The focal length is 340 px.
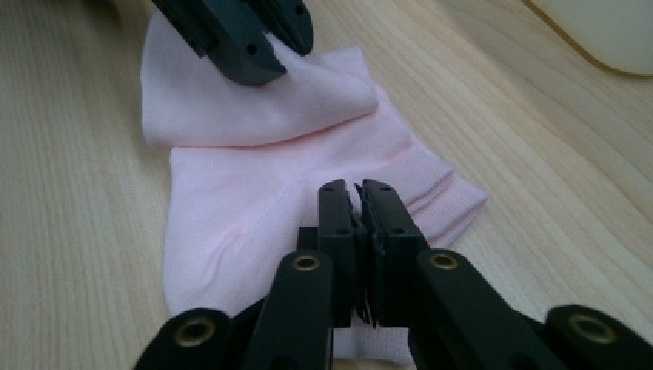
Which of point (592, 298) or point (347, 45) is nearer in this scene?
point (592, 298)

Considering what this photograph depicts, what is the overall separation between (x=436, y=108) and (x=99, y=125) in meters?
0.140

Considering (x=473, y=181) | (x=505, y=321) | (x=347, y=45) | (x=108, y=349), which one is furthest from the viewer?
(x=347, y=45)

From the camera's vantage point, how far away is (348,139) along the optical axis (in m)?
0.113

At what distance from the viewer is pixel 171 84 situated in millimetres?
105

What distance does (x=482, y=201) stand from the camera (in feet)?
0.397

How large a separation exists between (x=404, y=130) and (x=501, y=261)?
0.056m

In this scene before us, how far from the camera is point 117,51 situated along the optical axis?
0.155 m

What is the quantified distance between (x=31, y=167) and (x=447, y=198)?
6.05 inches

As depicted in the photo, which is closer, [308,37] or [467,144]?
[308,37]

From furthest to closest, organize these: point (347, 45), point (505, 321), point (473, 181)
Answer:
1. point (347, 45)
2. point (473, 181)
3. point (505, 321)

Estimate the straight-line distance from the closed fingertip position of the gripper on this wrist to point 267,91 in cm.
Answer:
4.8

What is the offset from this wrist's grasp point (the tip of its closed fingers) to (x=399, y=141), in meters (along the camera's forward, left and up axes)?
(0.001, -0.016, 0.021)

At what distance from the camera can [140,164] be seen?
0.129 meters

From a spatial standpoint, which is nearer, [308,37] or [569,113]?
[308,37]

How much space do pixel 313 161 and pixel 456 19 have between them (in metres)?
0.115

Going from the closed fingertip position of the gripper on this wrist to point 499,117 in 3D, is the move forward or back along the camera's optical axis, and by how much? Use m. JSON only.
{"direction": "forward", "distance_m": 0.027}

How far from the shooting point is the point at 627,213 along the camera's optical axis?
0.399ft

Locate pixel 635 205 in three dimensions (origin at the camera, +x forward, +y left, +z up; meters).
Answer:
(0.123, -0.114, -0.008)

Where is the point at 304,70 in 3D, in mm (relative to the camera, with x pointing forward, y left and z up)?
(106, 7, 36)

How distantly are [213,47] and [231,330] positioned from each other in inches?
3.22

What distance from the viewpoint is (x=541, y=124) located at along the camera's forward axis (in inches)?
5.46

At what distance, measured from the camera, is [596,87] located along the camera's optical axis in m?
0.147

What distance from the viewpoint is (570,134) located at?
136 mm

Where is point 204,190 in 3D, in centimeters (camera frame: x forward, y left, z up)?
(10.5, 3.8, -0.2)

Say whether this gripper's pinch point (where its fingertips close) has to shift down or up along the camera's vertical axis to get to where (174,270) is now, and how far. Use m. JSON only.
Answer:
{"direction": "down", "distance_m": 0.018}

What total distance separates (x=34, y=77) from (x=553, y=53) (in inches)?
9.33
